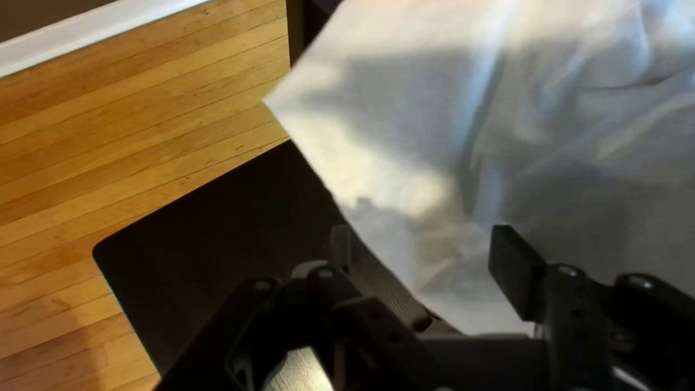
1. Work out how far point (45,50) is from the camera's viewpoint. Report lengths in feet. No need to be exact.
The camera depth at point (45,50) is 4 ft.
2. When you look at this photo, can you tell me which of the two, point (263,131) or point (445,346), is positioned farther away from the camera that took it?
Of point (263,131) and point (445,346), the more remote from the camera is point (263,131).
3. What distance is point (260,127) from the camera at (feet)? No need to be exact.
Point (260,127) appears at a camera distance of 4 ft.
